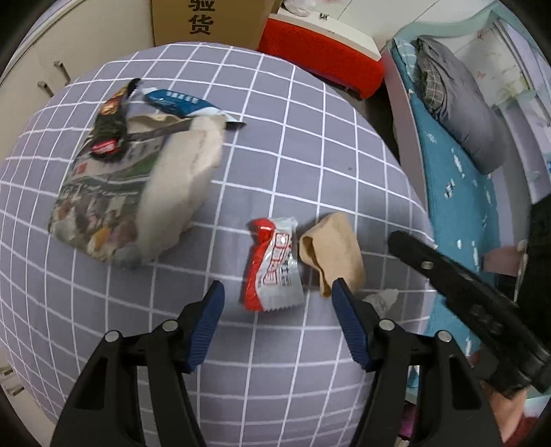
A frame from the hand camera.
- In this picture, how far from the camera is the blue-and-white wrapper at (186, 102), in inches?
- Estimated at 5.4 inches.
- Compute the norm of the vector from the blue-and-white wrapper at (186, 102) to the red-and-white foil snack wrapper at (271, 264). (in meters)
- I get 0.144 meters.
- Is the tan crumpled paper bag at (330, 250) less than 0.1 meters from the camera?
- No.
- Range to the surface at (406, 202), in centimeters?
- It's roughly 20.2 centimeters from the lens.
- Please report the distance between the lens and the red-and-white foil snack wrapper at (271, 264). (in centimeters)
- Around 14.3 centimeters.
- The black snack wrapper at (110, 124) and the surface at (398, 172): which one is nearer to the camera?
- The black snack wrapper at (110, 124) is nearer the lens.
